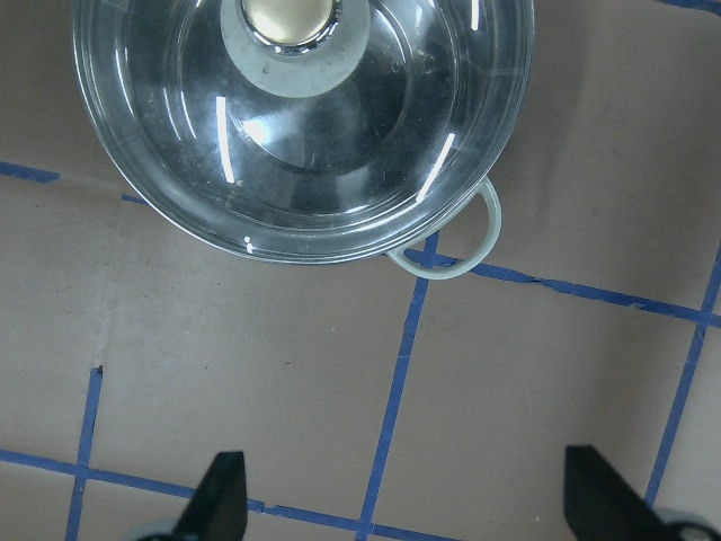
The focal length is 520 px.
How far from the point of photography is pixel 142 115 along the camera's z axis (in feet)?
0.961

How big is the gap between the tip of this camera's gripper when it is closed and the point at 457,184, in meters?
0.174

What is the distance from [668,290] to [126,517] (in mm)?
494

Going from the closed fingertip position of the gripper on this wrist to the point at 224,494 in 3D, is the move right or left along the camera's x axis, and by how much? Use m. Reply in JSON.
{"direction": "left", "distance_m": 0.044}

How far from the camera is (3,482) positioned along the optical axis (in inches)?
17.18

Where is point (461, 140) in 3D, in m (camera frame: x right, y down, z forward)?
(0.053, -0.071, 0.293)

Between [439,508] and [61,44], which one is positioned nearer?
[61,44]

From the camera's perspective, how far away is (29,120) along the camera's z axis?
1.326 ft

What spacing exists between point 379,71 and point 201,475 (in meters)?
0.356

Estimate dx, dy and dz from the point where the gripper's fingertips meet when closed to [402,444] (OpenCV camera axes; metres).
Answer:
(0.019, 0.090, 0.280)

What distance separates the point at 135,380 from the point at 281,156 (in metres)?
0.222

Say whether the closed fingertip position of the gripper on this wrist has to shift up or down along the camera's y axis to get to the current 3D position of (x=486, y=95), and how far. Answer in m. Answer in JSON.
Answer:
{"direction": "up", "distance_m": 0.154}

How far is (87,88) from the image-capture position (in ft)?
0.893

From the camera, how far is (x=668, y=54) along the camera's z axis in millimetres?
405

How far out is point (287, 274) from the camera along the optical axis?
421 millimetres

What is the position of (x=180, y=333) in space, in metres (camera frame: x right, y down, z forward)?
(-0.152, 0.054, 0.425)

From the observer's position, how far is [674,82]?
40.8 centimetres

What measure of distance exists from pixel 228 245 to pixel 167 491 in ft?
0.880

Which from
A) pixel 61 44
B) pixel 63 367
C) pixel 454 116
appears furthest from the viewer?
pixel 63 367

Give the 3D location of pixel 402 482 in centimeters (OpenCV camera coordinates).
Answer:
(3.0, 18.4, 44.3)

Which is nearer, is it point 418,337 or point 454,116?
point 454,116

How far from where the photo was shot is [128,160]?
280mm

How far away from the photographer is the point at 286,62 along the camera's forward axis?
0.780 feet

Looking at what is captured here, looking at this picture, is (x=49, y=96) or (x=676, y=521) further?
(x=676, y=521)

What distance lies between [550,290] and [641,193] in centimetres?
10.6

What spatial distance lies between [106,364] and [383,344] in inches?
8.99

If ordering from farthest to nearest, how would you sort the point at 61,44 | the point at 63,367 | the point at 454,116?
the point at 63,367 → the point at 61,44 → the point at 454,116
